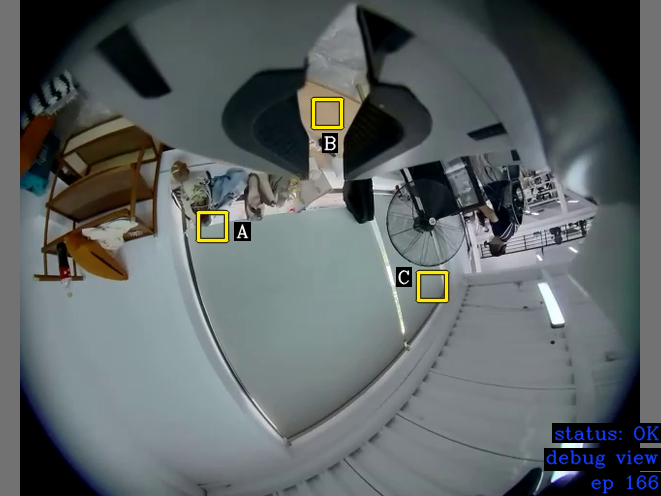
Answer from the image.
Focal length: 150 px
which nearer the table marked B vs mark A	The table marked B.
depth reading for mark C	2.24 meters.
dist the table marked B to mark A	0.96 meters.
